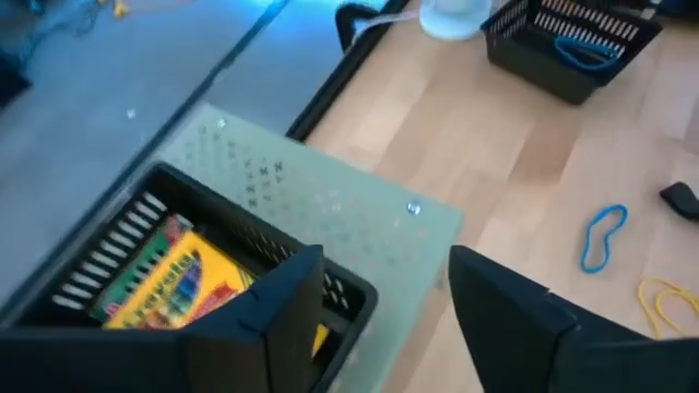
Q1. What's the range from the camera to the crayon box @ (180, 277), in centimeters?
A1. Around 20.6 centimeters

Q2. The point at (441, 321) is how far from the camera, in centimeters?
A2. Around 33.3 centimeters

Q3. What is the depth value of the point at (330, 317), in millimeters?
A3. Around 198 millimeters

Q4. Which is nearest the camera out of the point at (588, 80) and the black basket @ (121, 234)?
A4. The black basket @ (121, 234)

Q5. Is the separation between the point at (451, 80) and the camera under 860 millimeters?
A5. Yep

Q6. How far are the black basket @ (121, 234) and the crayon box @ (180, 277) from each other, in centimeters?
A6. Around 4.2 centimeters

